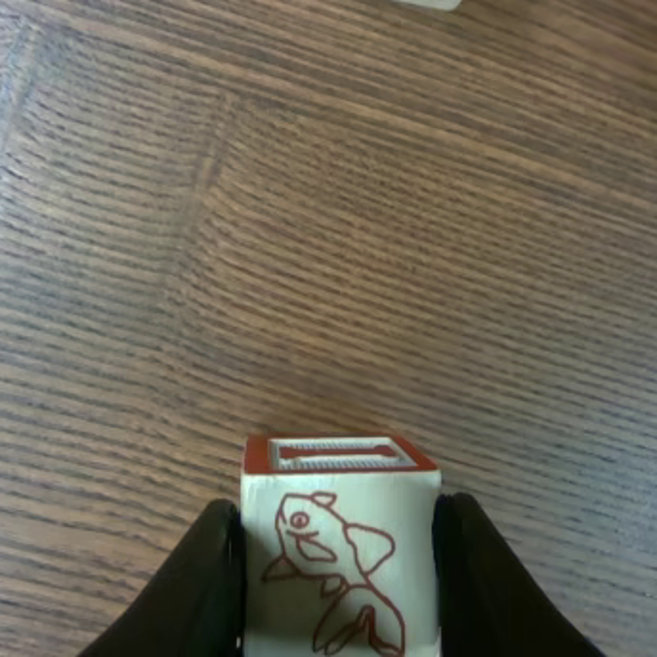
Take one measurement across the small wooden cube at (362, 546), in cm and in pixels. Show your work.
Physical size ≈ 2.7 cm
Opposite edges: (247, 546), (430, 546)
Size in pixels = 430 - 247 = 183 px
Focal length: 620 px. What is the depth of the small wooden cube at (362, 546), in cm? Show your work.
Distance from the camera = focal length × physical size / size in pixels = 620 × 2.7 / 183 = 9.1 cm
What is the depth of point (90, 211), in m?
0.116
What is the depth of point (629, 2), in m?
0.128
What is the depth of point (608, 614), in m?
0.133
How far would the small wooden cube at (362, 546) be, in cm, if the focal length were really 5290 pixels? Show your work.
Distance from the camera = focal length × physical size / size in pixels = 5290 × 2.7 / 183 = 78.0 cm
